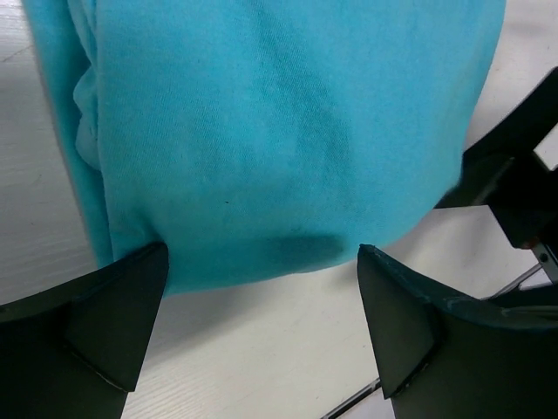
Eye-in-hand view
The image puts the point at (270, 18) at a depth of 11.3 cm.
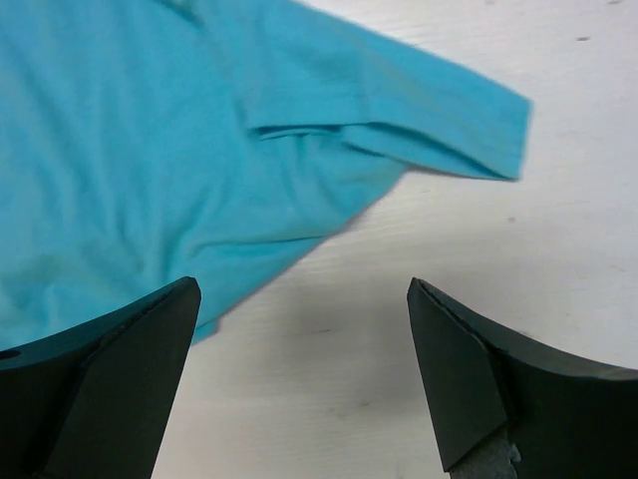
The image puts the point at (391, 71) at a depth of 18.5 cm.
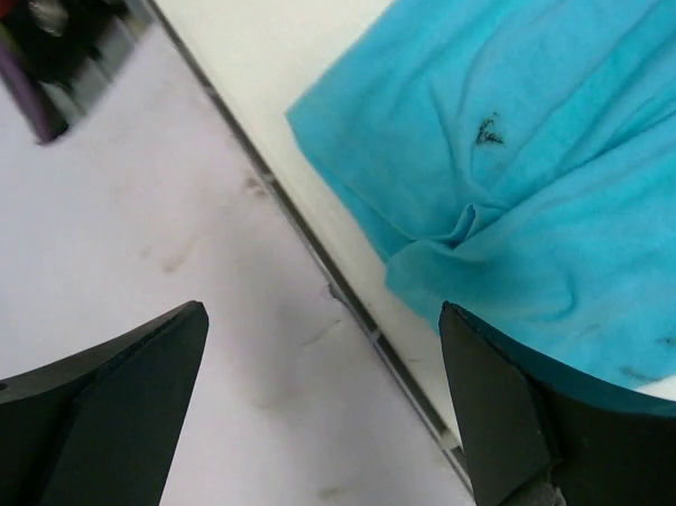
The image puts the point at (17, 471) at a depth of 6.3 cm.
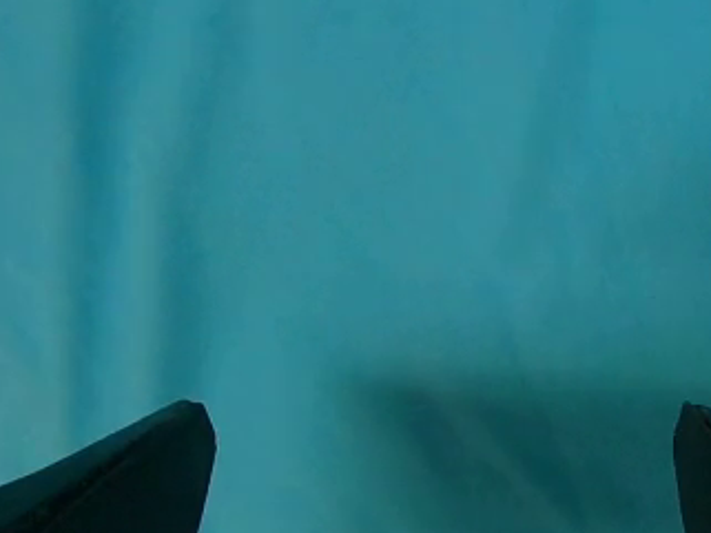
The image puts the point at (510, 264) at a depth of 17.2 cm.
